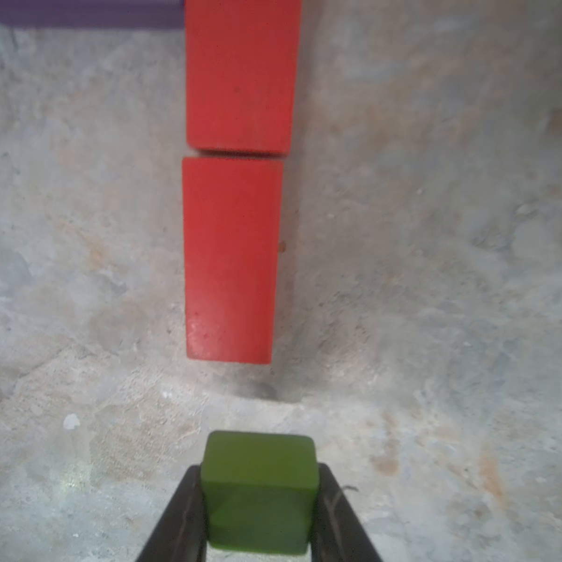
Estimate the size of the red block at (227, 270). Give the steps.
Physical span ≈ 6.0 cm
Opposite edges: (224, 360), (233, 158)
Span in pixels = sqrt((233 - 224)^2 + (360 - 158)^2) = 202 px
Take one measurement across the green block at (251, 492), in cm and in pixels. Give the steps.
Physical span ≈ 2.9 cm
Opposite edges: (202, 489), (316, 496)
Span in pixels = sqrt((316 - 202)^2 + (496 - 489)^2) = 114 px
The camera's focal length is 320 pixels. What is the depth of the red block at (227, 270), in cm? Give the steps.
Distance = focal length * physical span / span in pixels = 320 * 6.0 / 202 = 9.5 cm
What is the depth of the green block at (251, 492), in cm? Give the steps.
Distance = focal length * physical span / span in pixels = 320 * 2.9 / 114 = 8.1 cm
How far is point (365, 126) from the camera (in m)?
0.10
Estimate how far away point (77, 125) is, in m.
0.11
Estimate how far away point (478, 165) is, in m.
0.10
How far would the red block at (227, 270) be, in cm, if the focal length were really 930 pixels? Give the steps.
Distance = focal length * physical span / span in pixels = 930 * 6.0 / 202 = 27.6 cm
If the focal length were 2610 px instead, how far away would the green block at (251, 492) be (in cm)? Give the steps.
Distance = focal length * physical span / span in pixels = 2610 * 2.9 / 114 = 66.4 cm
